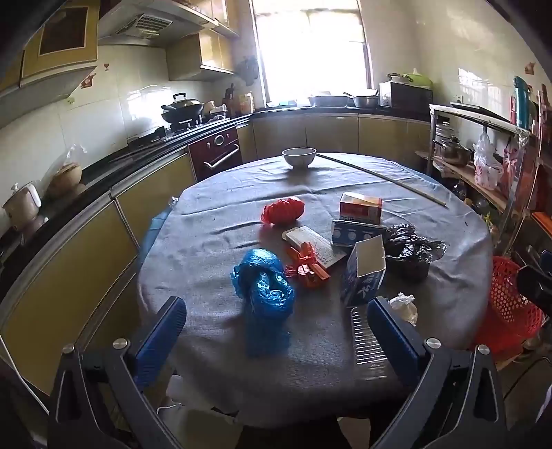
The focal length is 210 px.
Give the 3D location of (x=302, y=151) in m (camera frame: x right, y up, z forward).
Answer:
(0.096, 0.308, 0.715)

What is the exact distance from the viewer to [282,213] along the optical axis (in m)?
0.40

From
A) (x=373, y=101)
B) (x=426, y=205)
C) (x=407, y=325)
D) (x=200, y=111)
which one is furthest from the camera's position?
(x=373, y=101)

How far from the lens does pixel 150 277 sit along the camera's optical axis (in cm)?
33.2

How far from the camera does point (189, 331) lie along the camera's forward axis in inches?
9.53

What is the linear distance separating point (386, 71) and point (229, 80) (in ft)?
5.41

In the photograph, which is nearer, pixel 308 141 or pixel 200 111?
pixel 200 111

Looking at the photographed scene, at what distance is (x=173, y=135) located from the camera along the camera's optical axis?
805 mm

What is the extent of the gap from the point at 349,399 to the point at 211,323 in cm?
19.2

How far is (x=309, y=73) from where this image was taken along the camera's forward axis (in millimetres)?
1700

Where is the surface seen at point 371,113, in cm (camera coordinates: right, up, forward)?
(76.1, 97.6, 134.2)

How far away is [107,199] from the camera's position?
0.43m

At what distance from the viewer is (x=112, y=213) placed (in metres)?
0.45

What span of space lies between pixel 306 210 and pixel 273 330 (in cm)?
30.3

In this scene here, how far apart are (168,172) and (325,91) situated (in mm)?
1870

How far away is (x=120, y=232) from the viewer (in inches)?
19.04

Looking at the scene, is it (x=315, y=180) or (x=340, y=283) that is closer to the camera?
(x=340, y=283)
